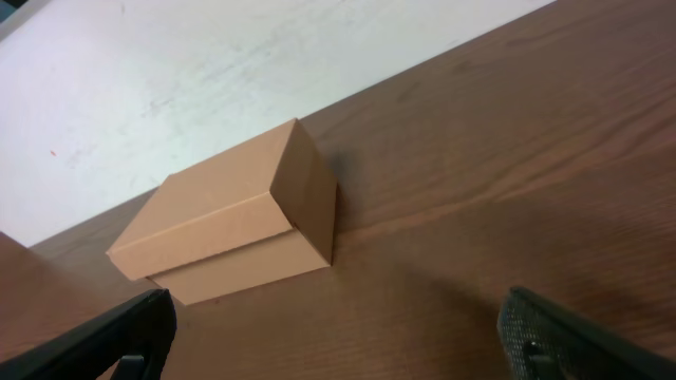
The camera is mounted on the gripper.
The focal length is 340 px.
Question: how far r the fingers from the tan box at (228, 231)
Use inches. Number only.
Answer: 8.6

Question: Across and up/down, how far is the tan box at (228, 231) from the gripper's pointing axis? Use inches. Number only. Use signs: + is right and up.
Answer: [-3.6, -3.3]

